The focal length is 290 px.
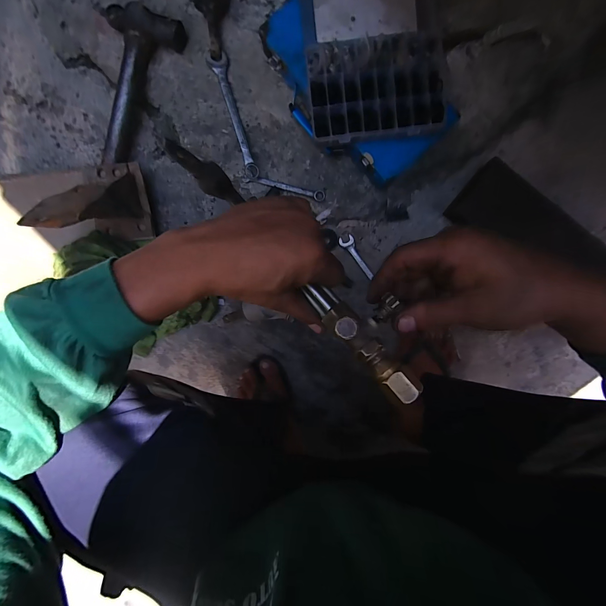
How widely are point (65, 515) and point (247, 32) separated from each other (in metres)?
0.693

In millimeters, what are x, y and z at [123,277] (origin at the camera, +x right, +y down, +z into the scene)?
(-125, -18, 205)

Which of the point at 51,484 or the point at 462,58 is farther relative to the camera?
the point at 462,58

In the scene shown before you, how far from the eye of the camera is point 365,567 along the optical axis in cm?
20.8

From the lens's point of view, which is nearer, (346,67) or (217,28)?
(346,67)

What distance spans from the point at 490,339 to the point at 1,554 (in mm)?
687

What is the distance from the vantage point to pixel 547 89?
0.537 metres

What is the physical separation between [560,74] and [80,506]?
892mm

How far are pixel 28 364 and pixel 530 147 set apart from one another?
0.773 meters

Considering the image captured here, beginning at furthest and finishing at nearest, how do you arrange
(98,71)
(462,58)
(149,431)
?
(98,71) → (462,58) → (149,431)

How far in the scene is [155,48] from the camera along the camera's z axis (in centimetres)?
50.6

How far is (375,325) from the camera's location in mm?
236

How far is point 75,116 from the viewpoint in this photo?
1.870 ft

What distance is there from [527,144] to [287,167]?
0.449 m

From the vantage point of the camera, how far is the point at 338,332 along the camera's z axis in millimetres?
226

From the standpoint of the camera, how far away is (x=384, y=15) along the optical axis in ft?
1.499

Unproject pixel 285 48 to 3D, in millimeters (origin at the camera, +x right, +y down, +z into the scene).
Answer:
(-28, -401, 464)

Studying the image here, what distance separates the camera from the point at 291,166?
55.1 centimetres

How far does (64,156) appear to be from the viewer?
57.9 cm

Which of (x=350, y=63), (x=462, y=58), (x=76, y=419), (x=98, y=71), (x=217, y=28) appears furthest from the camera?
(x=98, y=71)

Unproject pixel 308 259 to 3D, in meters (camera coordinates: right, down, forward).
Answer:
(0.004, -0.032, 0.215)

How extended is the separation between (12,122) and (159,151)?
1.003 feet
